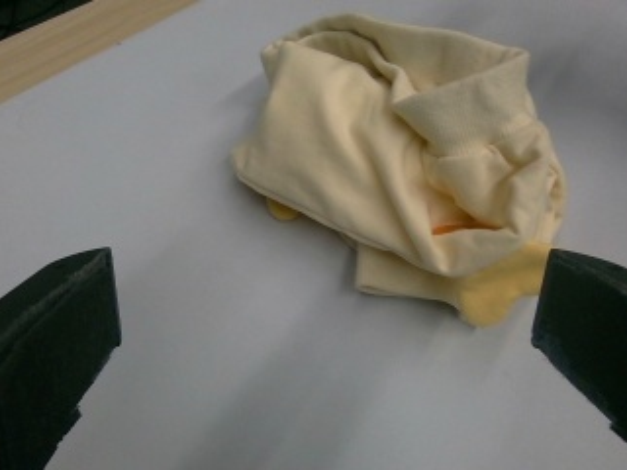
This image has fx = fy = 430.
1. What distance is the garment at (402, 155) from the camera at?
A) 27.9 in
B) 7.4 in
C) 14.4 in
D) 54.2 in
B
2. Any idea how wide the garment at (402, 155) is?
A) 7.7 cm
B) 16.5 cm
B
